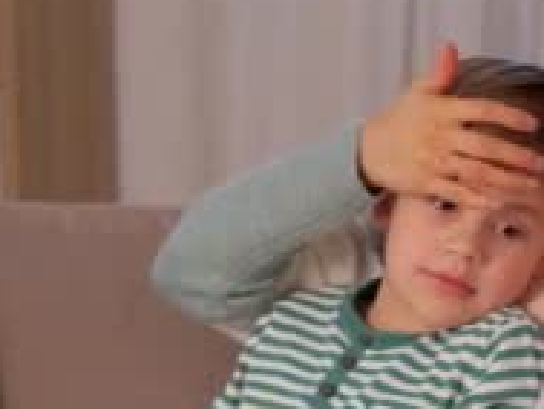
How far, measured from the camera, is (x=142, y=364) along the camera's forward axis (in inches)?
86.1

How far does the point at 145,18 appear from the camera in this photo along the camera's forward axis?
4098mm

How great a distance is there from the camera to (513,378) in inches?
72.6

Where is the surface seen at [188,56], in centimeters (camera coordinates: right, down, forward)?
(-14, -25, 407)

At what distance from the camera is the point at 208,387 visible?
2.16 m

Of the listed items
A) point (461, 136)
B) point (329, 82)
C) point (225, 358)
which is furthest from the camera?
point (329, 82)

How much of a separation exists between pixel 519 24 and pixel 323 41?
335 millimetres

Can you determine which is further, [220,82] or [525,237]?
[220,82]

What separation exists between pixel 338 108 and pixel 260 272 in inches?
74.8

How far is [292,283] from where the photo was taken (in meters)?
2.05

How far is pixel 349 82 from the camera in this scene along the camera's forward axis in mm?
3867

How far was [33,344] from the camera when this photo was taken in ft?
7.31

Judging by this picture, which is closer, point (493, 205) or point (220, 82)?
point (493, 205)

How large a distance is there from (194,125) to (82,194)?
0.24 meters

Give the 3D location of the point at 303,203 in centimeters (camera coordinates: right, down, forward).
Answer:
(3, 0, 197)

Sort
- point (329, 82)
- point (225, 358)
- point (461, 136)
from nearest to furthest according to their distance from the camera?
point (461, 136) < point (225, 358) < point (329, 82)

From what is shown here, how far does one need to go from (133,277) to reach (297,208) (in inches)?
11.5

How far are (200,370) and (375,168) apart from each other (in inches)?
13.5

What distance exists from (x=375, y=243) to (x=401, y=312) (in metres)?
0.13

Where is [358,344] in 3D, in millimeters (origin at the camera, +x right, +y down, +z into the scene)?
(69, 111, 1925)

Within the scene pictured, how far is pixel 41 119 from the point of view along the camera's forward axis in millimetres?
4016

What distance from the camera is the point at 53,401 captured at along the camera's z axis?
2.21 m

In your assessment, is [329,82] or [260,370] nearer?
[260,370]
